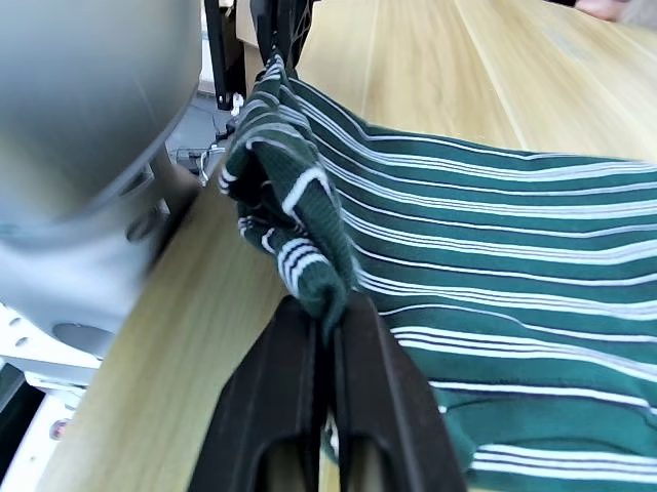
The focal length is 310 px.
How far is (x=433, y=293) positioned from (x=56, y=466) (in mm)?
163

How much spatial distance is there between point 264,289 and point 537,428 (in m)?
0.13

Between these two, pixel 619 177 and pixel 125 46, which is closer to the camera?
pixel 125 46

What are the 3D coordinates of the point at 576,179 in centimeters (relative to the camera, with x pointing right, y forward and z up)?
(18.1, 22.8, 6.2)

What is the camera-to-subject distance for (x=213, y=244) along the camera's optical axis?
0.17 meters

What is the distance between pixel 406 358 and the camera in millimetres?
65

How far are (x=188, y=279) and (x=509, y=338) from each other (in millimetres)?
155

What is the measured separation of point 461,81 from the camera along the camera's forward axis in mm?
337

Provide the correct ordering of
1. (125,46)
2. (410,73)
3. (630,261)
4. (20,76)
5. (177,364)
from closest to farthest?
(20,76)
(125,46)
(177,364)
(630,261)
(410,73)

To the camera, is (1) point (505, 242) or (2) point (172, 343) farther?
(1) point (505, 242)

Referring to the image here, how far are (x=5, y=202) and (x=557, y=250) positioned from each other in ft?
0.81

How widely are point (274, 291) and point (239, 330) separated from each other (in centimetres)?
2.5

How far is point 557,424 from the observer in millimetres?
119

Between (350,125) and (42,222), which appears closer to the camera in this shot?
(42,222)

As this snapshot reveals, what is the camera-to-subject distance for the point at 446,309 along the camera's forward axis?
0.482ft

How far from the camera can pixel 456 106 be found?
0.985 ft

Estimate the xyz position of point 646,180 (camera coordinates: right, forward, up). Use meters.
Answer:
(0.232, 0.224, 0.061)

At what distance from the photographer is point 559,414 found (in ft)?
0.40

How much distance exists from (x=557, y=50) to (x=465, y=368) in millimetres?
554

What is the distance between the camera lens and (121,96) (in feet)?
0.33

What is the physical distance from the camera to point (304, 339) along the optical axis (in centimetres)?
6.7

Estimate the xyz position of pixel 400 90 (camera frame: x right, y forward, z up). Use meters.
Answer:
(0.071, 0.307, 0.171)

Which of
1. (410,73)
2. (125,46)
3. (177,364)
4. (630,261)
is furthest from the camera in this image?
(410,73)
